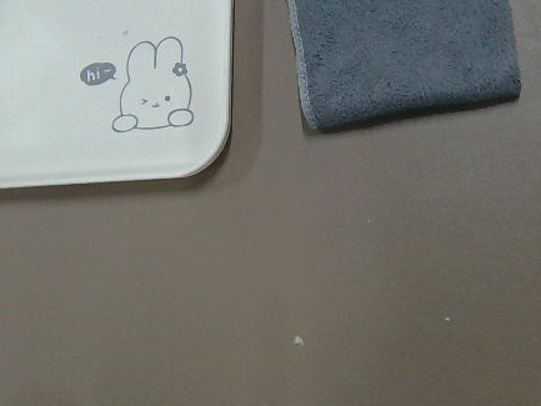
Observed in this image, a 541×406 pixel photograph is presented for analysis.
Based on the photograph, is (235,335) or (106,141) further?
(106,141)

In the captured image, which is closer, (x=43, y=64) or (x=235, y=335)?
(x=235, y=335)

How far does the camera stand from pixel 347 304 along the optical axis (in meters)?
0.324

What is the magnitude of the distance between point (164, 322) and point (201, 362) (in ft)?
0.114

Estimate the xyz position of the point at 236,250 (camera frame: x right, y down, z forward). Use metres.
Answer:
(-0.020, 0.029, 0.352)

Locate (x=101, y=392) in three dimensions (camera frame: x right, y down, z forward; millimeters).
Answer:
(-105, 118, 369)

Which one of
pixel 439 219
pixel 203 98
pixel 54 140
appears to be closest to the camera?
pixel 439 219

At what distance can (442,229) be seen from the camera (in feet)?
1.024

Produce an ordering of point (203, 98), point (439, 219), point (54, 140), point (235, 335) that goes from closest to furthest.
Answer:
point (439, 219) < point (235, 335) < point (203, 98) < point (54, 140)

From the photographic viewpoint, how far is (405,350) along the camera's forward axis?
309 mm

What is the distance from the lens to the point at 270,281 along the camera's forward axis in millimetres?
342

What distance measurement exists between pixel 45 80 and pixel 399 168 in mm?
261

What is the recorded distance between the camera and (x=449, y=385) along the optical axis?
29.9 centimetres

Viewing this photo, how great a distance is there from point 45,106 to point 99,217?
0.310ft

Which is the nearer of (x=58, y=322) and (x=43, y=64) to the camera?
(x=58, y=322)

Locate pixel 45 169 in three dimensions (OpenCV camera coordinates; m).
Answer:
(-0.155, -0.023, 0.409)

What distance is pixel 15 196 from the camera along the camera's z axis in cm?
41.6

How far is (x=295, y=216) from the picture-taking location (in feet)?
1.124

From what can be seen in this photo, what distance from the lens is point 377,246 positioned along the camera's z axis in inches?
12.72

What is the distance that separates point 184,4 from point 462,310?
0.265 meters

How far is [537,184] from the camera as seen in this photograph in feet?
0.979

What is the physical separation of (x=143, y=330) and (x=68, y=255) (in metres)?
0.076
